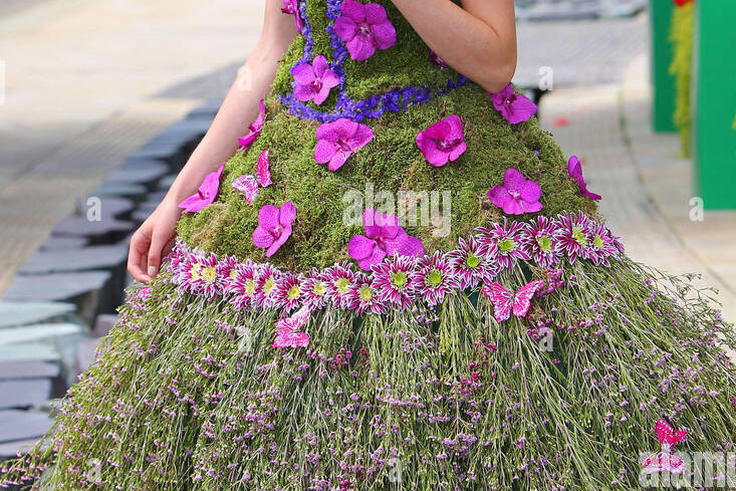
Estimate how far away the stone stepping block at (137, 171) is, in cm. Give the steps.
Endpoints: (109, 178), (172, 167)
Real size: about 27.2 cm
Size in the image = sqrt((172 - 109)^2 + (178 - 167)^2) = 64 px
Focal length: about 1780 px
Distance from the camera = focal length * real size / size in the image = 1780 * 27.2 / 64 = 756.5 cm
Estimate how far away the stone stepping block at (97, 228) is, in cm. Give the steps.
Endpoints: (55, 227), (130, 234)
Real size: about 28.9 cm
Size in the image = sqrt((130 - 55)^2 + (234 - 227)^2) = 75 px
Distance from the camera = focal length * real size / size in the image = 1780 * 28.9 / 75 = 685.9 cm
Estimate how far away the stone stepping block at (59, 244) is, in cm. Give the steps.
Endpoints: (41, 243), (87, 242)
Real size: about 17.3 cm
Size in the image = sqrt((87 - 41)^2 + (243 - 242)^2) = 46 px
Distance from the camera = focal length * real size / size in the image = 1780 * 17.3 / 46 = 669.4 cm
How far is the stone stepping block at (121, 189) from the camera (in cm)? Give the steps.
Endpoints: (97, 187), (147, 192)
Real size: about 20.6 cm
Size in the image = sqrt((147 - 97)^2 + (192 - 187)^2) = 50 px
Distance from the camera = focal length * real size / size in the image = 1780 * 20.6 / 50 = 733.4 cm
